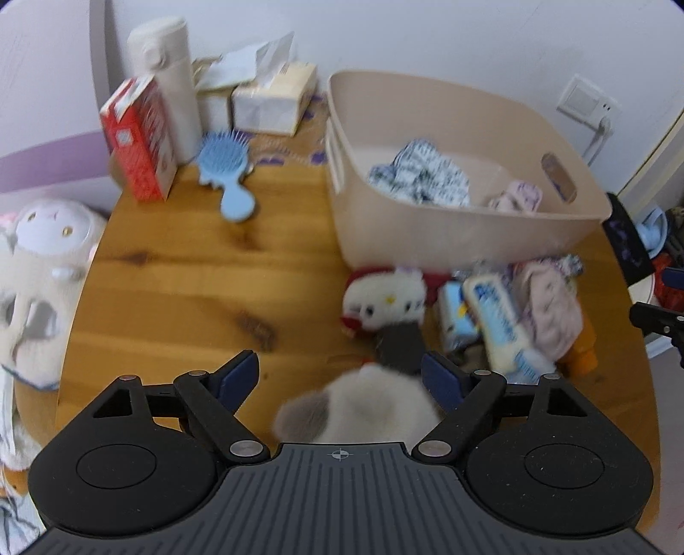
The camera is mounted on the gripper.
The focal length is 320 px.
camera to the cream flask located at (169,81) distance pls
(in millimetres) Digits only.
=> 224
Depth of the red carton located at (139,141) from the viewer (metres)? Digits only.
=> 0.216
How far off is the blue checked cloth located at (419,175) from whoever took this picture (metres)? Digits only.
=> 0.321
